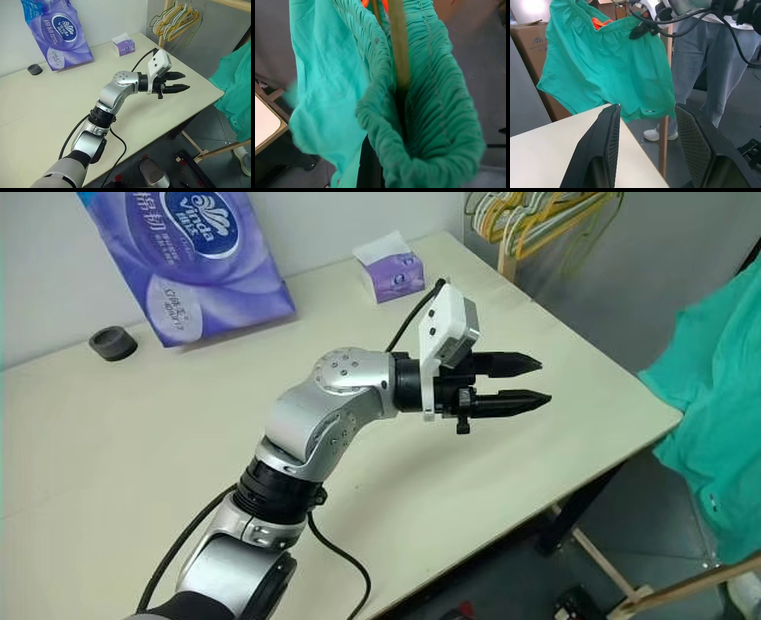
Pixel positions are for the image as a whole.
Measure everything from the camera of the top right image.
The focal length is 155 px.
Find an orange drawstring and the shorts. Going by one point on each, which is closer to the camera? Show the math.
Orange drawstring: at (599, 22), depth ≈ 42.9 cm
Shorts: at (608, 70), depth ≈ 48.2 cm
Compare the depths: 42.9 < 48.2
Answer: orange drawstring
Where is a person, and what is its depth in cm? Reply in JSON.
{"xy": [721, 62], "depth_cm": 74.7}
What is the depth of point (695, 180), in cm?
7.3
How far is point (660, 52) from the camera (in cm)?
41.6
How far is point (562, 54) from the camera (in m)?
0.44
